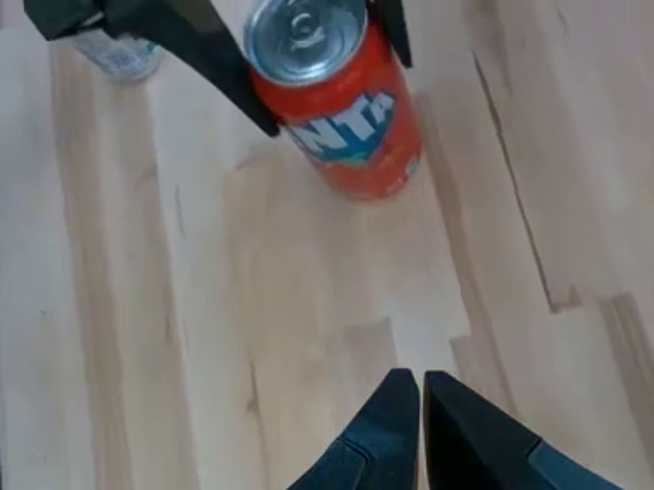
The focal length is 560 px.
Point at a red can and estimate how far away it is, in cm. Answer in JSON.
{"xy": [329, 79], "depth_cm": 22.3}
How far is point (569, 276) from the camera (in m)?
0.304
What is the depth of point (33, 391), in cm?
36.7
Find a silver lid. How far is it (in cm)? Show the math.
Location: (305, 33)
Opposite edges: (245, 43), (360, 43)
Apparent size = 360 − 245 = 115 px
True size ≈ 5.0 cm
Distance from the camera = focal length × true size ÷ apparent size = 560 × 5.0 ÷ 115 = 24.3 cm
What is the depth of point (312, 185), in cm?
35.0
